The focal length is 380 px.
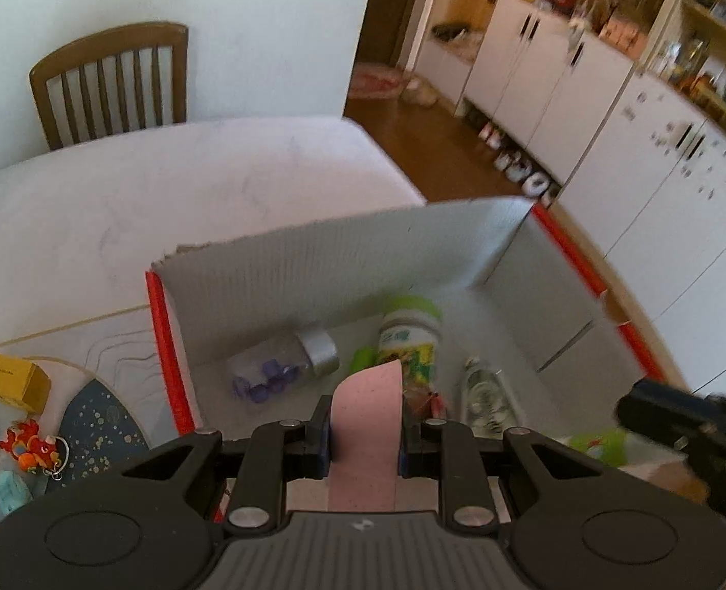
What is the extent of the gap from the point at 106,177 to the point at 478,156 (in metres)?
2.16

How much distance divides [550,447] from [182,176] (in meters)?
0.42

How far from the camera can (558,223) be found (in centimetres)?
187.0

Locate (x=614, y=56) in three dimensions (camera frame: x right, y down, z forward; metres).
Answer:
(1.174, -1.144, 1.247)

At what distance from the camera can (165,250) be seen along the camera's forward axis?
1.044 ft

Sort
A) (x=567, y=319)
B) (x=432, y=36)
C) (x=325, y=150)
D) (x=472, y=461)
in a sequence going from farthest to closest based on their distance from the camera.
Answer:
1. (x=432, y=36)
2. (x=325, y=150)
3. (x=567, y=319)
4. (x=472, y=461)

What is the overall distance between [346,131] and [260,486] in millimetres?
508

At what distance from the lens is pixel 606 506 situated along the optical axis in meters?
0.05

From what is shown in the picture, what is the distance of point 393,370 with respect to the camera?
0.12m

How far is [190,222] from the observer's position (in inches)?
13.55

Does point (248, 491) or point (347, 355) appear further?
point (347, 355)

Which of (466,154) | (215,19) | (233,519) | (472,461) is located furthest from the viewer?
(466,154)

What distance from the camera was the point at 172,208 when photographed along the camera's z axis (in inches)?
13.80

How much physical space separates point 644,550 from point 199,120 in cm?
130.6

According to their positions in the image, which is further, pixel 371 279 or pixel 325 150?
pixel 325 150

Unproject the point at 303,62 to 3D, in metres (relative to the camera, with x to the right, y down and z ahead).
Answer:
(-0.186, -0.742, 1.047)

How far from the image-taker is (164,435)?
22.5 cm

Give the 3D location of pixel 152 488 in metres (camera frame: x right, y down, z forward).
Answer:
(-0.042, 0.037, 0.060)

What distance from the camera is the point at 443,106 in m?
2.50

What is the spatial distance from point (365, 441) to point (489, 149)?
97.03 inches

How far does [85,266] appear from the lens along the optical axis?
0.29m

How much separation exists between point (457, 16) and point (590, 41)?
4.431 feet

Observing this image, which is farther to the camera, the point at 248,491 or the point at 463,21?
the point at 463,21
